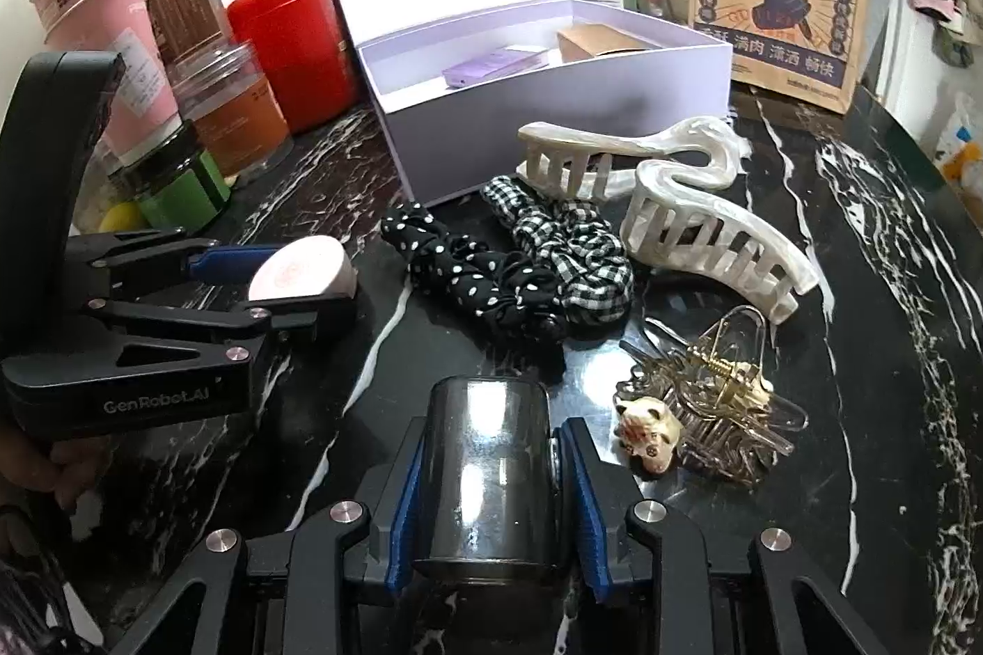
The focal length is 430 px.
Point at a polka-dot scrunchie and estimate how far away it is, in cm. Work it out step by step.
Pixel: (505, 291)
Edges: (456, 307), (490, 250)
Span in pixels = sqrt((490 - 456)**2 + (307 - 250)**2) = 66 px
Actual span ~ 2.4 cm
Distance from the camera = focal length * actual span / span in pixels = 430 * 2.4 / 66 = 15.6 cm
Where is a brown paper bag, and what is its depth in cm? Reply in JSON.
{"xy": [783, 33], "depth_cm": 23.1}
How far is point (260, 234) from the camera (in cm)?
24.6
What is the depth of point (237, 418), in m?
0.15
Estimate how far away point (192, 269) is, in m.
0.16
